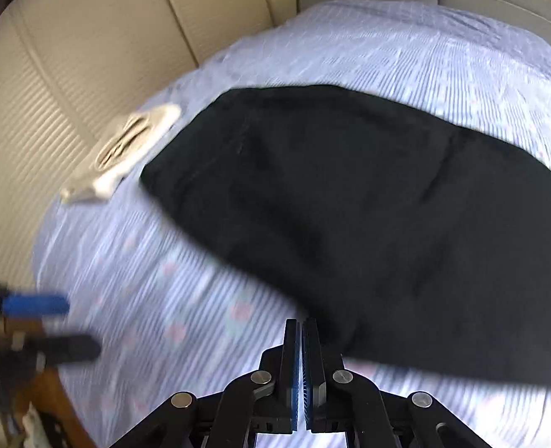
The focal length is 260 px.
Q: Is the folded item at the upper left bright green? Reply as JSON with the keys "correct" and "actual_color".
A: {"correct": false, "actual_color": "beige"}
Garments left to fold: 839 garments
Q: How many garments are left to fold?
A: There are 839 garments left to fold.
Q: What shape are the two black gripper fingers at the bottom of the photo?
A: They are long, thin and straight, standing side by side.
Q: Check whether the black pants at (378, 229) lies at a greater depth than the surface at (196, 443). Reply YES or NO.
A: YES
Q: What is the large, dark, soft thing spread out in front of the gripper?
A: It is a dark piece of clothing.
